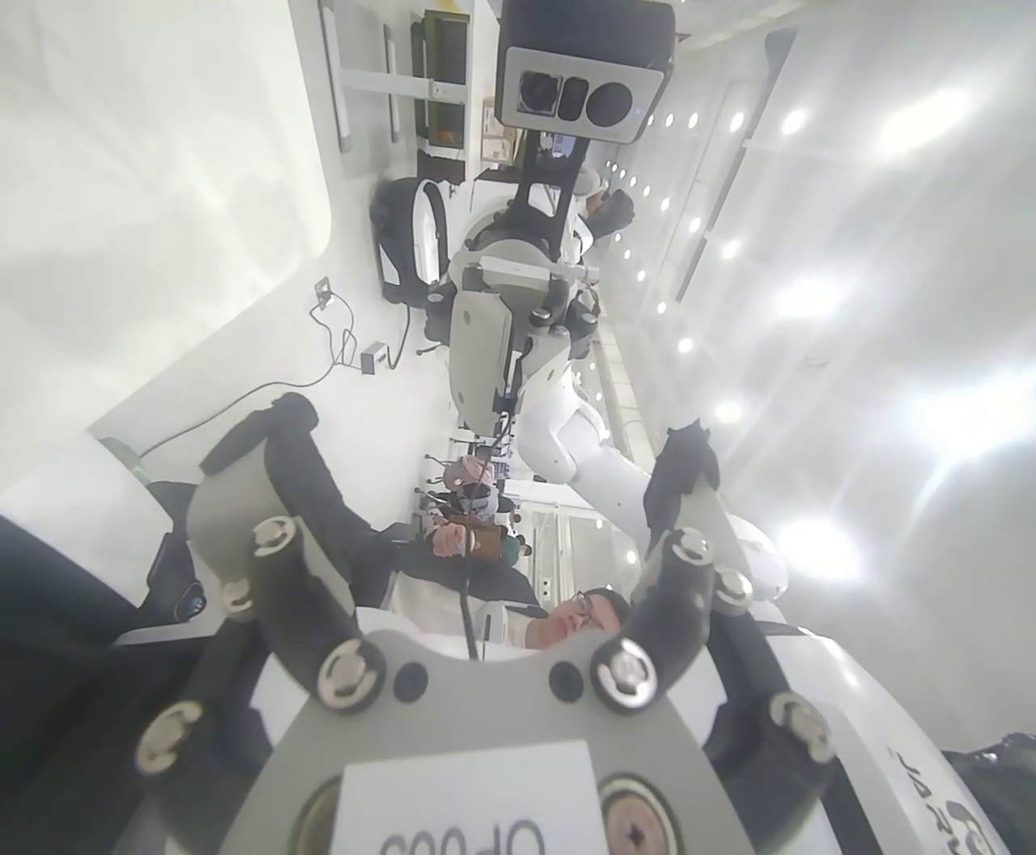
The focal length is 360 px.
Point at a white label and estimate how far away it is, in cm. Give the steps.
Pixel: (530, 800)
Edge pixels: (340, 798), (597, 798)
Apparent size = 597 − 340 = 257 px
Actual size ≈ 3.3 cm
Distance from the camera = focal length × actual size ÷ apparent size = 360 × 3.3 ÷ 257 = 4.6 cm
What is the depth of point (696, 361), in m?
5.26
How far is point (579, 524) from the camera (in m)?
5.75
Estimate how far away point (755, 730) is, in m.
0.06
